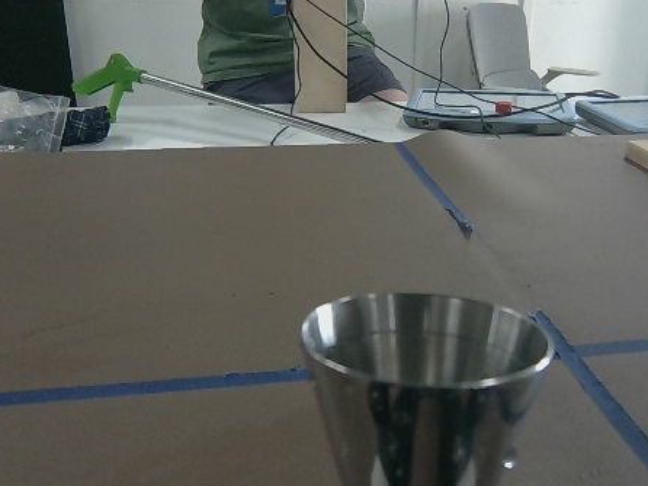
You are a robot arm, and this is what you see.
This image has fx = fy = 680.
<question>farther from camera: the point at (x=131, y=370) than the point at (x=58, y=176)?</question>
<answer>nope</answer>
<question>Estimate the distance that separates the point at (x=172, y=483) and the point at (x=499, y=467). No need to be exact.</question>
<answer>about 14 centimeters</answer>
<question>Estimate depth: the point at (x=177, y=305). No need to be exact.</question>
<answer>about 38 centimeters</answer>
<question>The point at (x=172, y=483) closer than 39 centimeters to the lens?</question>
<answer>yep</answer>
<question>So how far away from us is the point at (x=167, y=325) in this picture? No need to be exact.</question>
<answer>about 36 centimeters</answer>
